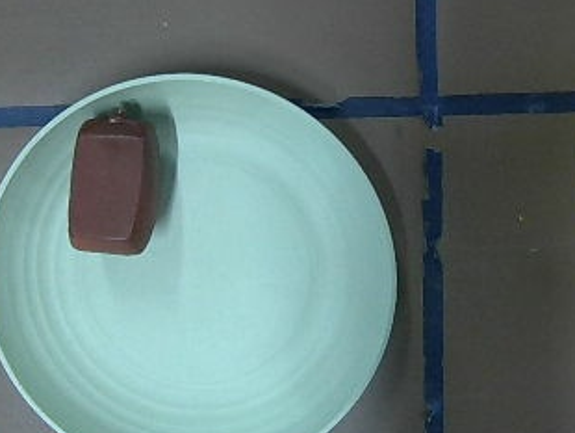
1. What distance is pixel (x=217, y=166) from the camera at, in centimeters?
44 centimeters
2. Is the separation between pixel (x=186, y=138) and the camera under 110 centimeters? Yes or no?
yes
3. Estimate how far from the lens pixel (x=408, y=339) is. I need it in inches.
18 inches
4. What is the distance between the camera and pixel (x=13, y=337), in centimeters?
44 centimeters
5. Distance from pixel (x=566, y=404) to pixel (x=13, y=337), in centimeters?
29 centimeters
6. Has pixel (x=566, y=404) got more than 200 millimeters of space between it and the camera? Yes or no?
yes
